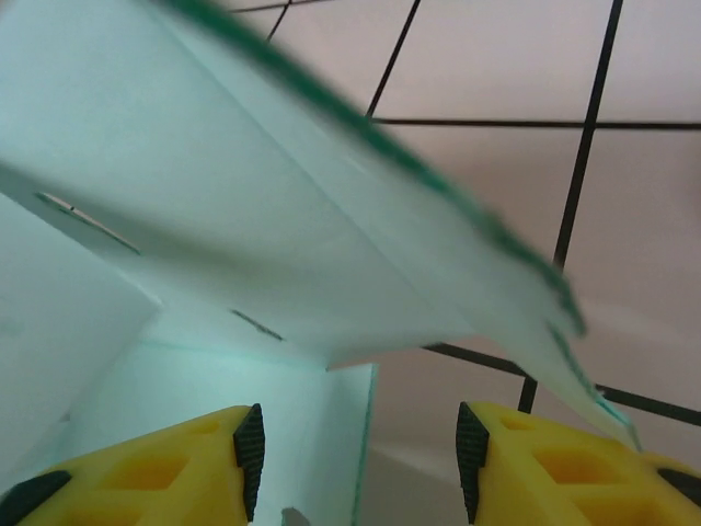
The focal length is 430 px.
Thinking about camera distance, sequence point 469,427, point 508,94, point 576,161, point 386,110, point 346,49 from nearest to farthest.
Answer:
point 469,427
point 576,161
point 508,94
point 386,110
point 346,49

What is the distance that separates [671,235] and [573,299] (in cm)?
3.7

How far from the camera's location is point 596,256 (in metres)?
0.146

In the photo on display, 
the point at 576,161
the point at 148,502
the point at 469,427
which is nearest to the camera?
the point at 148,502

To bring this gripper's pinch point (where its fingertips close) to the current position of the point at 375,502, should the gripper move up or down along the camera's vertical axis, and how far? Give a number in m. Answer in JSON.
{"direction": "down", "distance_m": 0.043}

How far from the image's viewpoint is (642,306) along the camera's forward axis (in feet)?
0.442

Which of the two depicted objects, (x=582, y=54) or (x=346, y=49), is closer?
(x=582, y=54)

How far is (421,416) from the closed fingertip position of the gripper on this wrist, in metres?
0.061

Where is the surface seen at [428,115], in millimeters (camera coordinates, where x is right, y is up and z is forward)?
(37, 71, 202)

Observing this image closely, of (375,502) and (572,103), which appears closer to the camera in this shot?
(375,502)

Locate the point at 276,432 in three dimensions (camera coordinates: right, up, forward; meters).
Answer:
(-0.028, -0.063, 0.165)

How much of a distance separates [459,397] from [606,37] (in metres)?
0.162

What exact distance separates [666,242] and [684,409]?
5.2cm

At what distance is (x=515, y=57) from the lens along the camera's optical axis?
196mm

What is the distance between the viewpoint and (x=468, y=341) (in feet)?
0.497

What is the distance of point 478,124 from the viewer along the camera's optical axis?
18.9 centimetres

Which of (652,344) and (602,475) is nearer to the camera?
(602,475)

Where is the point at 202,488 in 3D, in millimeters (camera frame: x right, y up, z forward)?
(-21, -31, 61)

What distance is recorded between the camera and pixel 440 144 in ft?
0.631

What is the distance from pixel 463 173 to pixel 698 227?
0.082m

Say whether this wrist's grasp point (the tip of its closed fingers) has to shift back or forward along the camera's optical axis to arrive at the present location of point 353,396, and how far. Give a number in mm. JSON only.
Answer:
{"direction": "forward", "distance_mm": 67}

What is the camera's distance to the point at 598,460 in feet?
0.220

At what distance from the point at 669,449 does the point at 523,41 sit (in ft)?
0.574

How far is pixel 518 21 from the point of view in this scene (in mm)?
205

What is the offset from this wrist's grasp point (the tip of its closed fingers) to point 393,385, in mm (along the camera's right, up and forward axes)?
(14, -8, 63)

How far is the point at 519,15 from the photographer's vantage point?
206 millimetres

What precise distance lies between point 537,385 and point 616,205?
7.0cm
